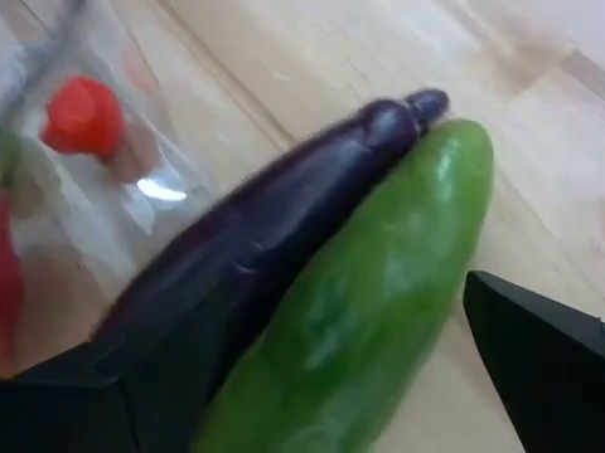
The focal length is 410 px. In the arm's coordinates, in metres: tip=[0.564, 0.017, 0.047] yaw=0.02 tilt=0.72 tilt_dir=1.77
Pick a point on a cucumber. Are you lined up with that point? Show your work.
Cucumber: pixel (371, 302)
Going straight down, the gripper lands at: (359, 298)
Error right in the image ≈ 0.004 m
Error up in the image ≈ -0.002 m
Image right, in the arm's axes = (cos(yaw), sin(yaw)) = (cos(0.02), sin(0.02)) = (1.000, 0.020)
Image up, in the arm's axes = (-sin(yaw), cos(yaw)) = (-0.020, 1.000)
Move = error right · image right + error up · image up = 0.004 · (1.000, 0.020) + (-0.002) · (-0.020, 1.000) = (0.004, -0.002) m
New position = tip + move = (0.564, 0.017) + (0.004, -0.002) = (0.568, 0.015) m
Distance to move = √(0.004² + (-0.002)²) = 0.004 m
Lined up (within 0.02 m)? 0.004 < 0.02, so yes
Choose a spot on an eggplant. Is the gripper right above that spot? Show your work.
Eggplant: pixel (259, 239)
Going straight down, the gripper lands at: (359, 298)
Error right in the image ≈ -0.031 m
Error up in the image ≈ 0.019 m
Image right, in the arm's axes = (cos(yaw), sin(yaw)) = (cos(0.02), sin(0.02)) = (1.000, 0.020)
Image up, in the arm's axes = (-sin(yaw), cos(yaw)) = (-0.020, 1.000)
Move = error right · image right + error up · image up = -0.031 · (1.000, 0.020) + 0.019 · (-0.020, 1.000) = (-0.031, 0.018) m
New position = tip + move = (0.564, 0.017) + (-0.031, 0.018) = (0.533, 0.035) m
Distance to move = √((-0.031)² + 0.018²) = 0.036 m
Lined up (within 0.02 m)? 0.036 ≥ 0.02, so no
